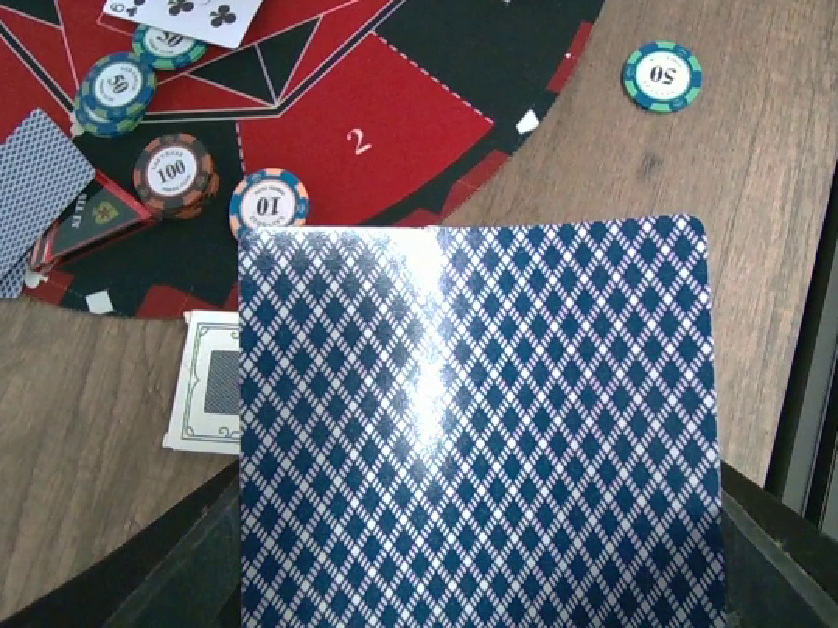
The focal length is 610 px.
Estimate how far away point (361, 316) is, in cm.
7.5
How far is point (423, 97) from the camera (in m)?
0.32
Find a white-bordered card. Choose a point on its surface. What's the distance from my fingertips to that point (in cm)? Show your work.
Where the fingertips would meet: pixel (478, 482), depth ~ 9.5 cm
White-bordered card: pixel (207, 380), depth ~ 28.0 cm
Forward = object depth - fingertip depth = 28.0 - 9.5 = 18.5 cm
Right of the fingertips ~ -12.4 cm
Down from the fingertips ~ 2.1 cm
Distance = sqrt(forward**2 + right**2 + down**2) = sqrt(18.5**2 + (-12.4)**2 + 2.1**2) = 22.4 cm
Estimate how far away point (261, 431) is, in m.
0.07
